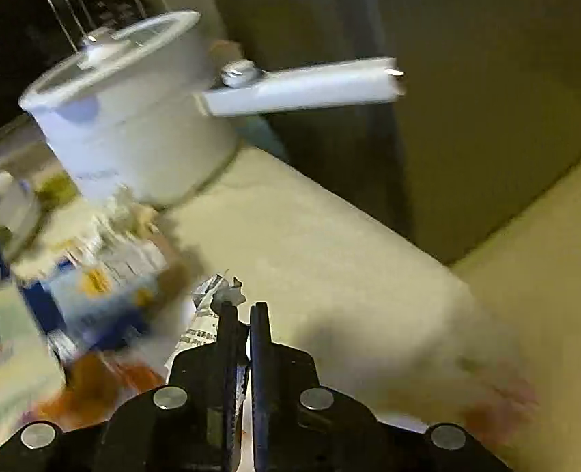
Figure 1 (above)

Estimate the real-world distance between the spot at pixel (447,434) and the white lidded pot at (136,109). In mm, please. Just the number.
399
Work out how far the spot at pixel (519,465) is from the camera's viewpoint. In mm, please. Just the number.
418
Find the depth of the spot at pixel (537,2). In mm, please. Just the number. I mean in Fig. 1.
434
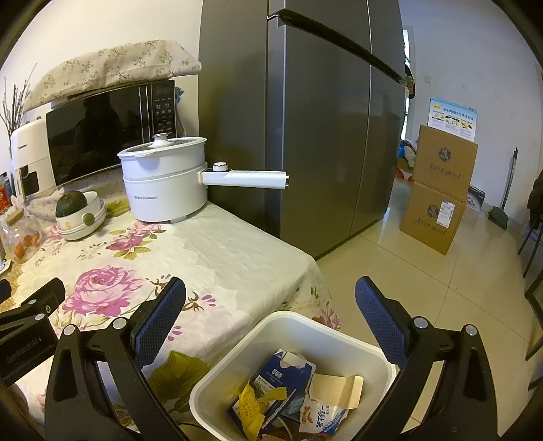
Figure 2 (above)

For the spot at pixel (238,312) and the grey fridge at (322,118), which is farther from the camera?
grey fridge at (322,118)
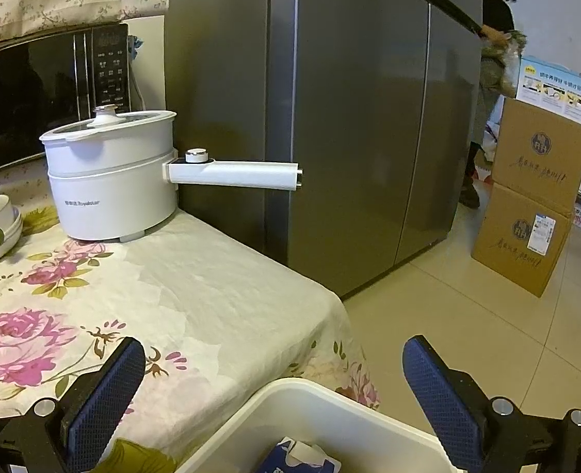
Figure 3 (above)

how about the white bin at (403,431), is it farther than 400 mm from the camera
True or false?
false
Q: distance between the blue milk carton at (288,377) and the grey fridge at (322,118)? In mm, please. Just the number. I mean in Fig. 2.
600
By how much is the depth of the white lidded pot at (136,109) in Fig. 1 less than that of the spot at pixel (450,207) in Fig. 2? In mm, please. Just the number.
370
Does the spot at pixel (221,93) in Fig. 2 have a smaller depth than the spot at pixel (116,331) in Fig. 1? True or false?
false
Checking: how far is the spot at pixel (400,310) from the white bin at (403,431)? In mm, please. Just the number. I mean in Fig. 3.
574
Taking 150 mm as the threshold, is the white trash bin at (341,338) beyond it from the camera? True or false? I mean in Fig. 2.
true
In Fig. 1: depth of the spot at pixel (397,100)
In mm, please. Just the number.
422
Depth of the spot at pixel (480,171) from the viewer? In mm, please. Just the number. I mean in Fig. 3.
2039
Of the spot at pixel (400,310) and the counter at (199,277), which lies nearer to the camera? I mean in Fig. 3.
counter at (199,277)
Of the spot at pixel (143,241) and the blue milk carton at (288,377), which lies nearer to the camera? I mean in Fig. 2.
blue milk carton at (288,377)
